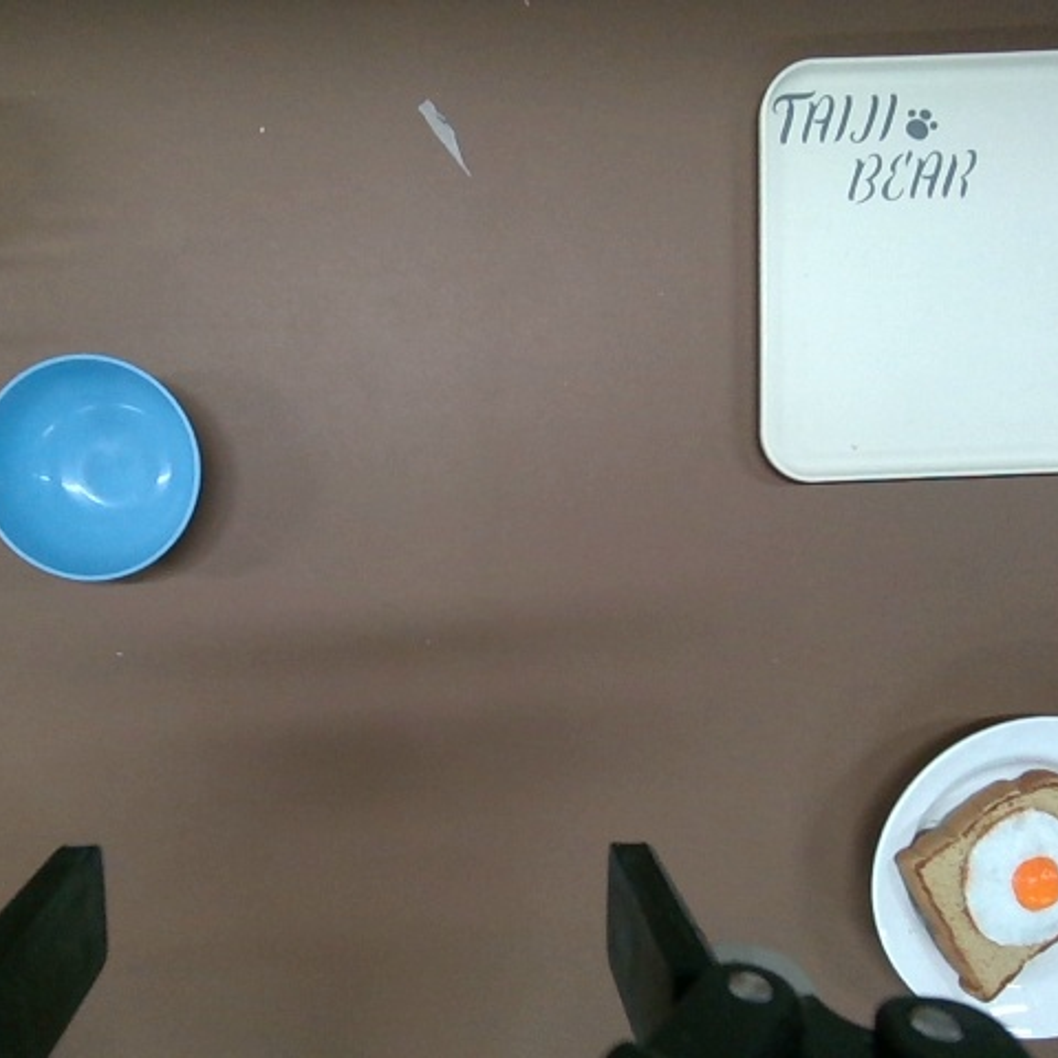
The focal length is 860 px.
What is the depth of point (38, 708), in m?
0.569
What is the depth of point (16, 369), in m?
0.550
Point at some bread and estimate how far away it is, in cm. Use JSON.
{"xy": [931, 865], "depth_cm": 54.7}
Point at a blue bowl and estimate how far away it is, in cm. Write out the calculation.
Pixel: (84, 446)
Opposite edges: (37, 567), (136, 369)
Size in pixels = sqrt((136 - 37)**2 + (567 - 369)**2) = 221 px
Physical size ~ 13.3 cm
Distance from the camera = focal length * physical size / size in pixels = 860 * 13.3 / 221 = 51.8 cm
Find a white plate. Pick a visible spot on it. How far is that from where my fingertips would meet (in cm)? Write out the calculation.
Where the fingertips would meet: pixel (358, 861), depth ~ 16.4 cm
White plate: pixel (937, 307), depth ~ 55.1 cm
Ahead = object depth - fingertip depth = 55.1 - 16.4 = 38.7 cm
Right of the fingertips ~ 35.2 cm
Down from the fingertips ~ -21.3 cm
Distance = sqrt(ahead**2 + right**2 + down**2) = sqrt(38.7**2 + 35.2**2 + (-21.3)**2) = 56.5 cm
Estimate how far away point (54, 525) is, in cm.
53.3
